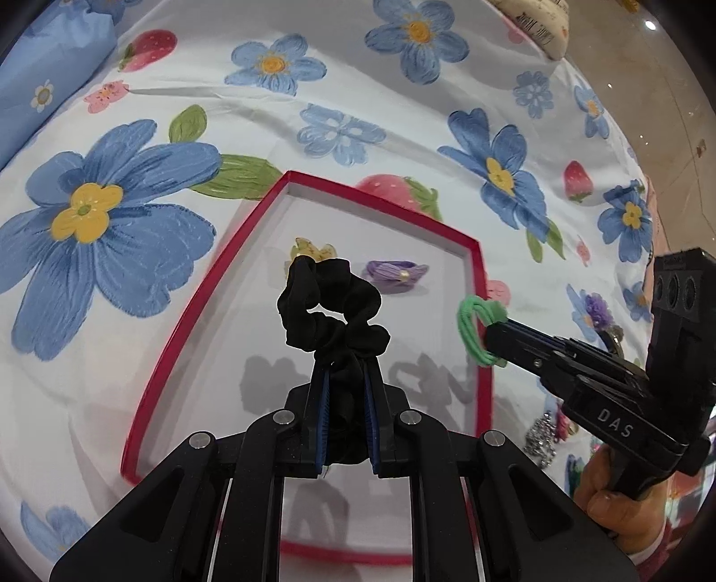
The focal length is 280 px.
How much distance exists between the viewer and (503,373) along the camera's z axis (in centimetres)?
22.3

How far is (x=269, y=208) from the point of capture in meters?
0.24

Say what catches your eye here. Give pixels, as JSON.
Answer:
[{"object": "black scrunchie", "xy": [331, 309]}]

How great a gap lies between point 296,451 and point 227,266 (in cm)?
15.3

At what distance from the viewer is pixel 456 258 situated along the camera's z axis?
28.0 centimetres

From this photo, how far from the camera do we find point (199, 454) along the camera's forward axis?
60 mm

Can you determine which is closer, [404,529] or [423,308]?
[404,529]

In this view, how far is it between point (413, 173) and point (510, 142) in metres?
0.30

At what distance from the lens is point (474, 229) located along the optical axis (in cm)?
31.5

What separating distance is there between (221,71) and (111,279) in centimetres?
33.3

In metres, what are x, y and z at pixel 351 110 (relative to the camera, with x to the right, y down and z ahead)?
(0.010, -0.262, 0.330)

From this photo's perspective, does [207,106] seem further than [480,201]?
No

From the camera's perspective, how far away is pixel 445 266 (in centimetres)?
26.9

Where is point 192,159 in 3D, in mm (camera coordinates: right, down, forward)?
(-156, -138, 226)

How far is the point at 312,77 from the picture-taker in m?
0.31

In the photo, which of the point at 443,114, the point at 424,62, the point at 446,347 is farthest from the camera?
the point at 443,114

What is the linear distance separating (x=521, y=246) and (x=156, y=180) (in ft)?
1.51

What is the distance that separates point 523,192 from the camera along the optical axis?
0.44m
